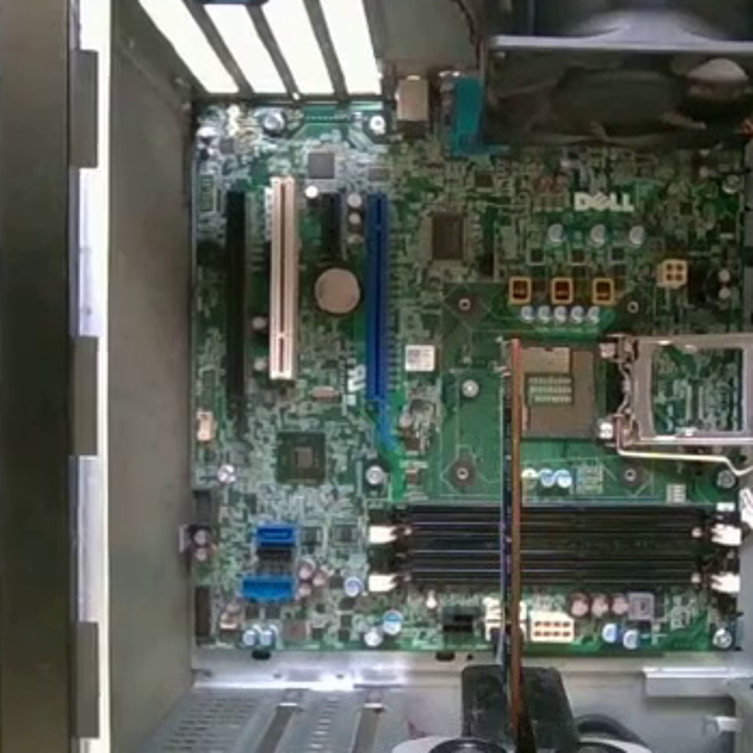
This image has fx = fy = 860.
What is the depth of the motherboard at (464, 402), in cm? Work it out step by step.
True size ≈ 22.6 cm
Opposite edges: (461, 649), (468, 139)
Size in pixels = √((468 − 461)² + (649 − 139)²) = 510 px
Depth = focal length × true size ÷ size in pixels = 860 × 22.6 ÷ 510 = 38.1 cm
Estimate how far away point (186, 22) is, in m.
0.302
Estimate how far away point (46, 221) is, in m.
0.220
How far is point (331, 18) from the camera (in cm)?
29.4
